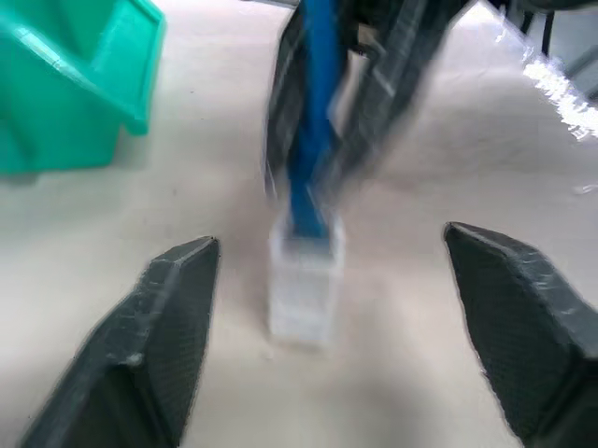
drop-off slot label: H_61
am i right that the point at 31,178 is further from camera than the white coupler at pixel 306,283
yes
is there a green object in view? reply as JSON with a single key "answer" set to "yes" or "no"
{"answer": "yes"}
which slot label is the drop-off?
The drop-off slot label is H_61.
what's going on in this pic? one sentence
Dark gripper fingers frame a pale surface where a blue rod-like part meets a small white piece, with another dark gripper-like shape behind it and a green plastic object at the upper left.
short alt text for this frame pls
Wrist view of a blurry table scene
